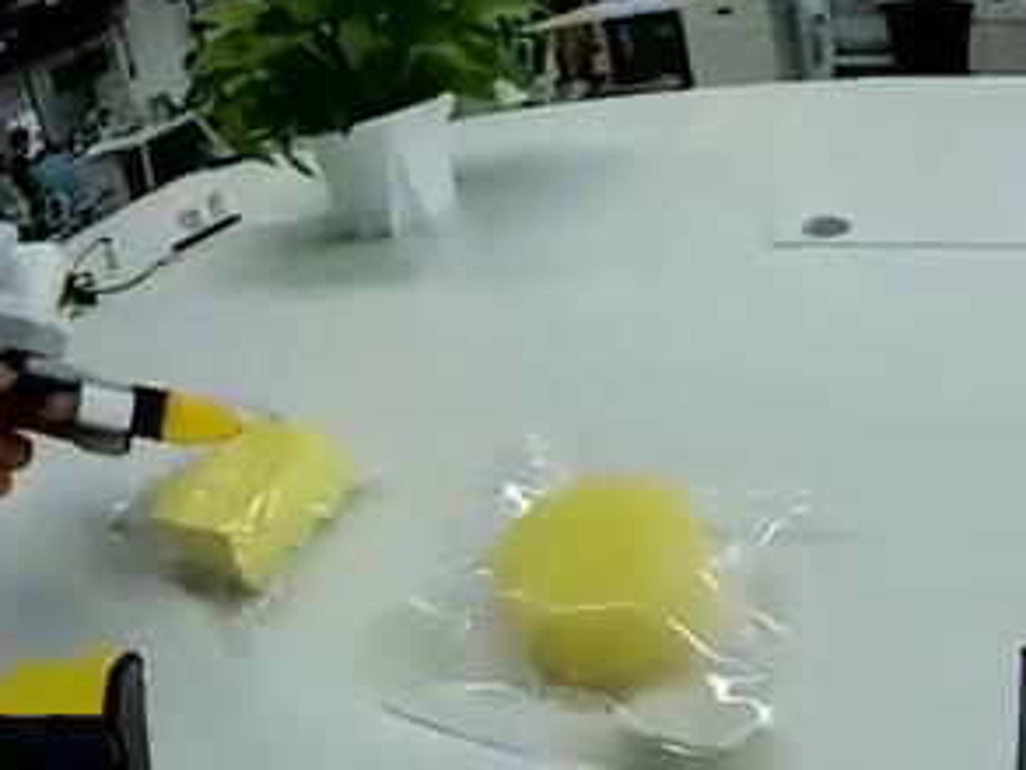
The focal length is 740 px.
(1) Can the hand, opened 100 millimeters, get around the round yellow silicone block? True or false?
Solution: True.
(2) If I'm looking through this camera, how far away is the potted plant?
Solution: 669 millimeters.
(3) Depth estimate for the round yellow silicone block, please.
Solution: 239 millimeters.
